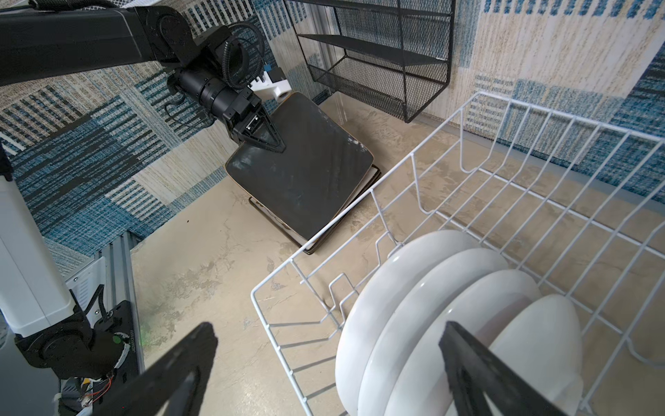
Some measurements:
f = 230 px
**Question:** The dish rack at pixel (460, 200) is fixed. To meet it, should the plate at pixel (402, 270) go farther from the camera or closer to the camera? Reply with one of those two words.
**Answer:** farther

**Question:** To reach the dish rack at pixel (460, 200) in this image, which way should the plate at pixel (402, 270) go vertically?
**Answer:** up

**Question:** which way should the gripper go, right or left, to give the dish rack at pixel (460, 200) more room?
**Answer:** left

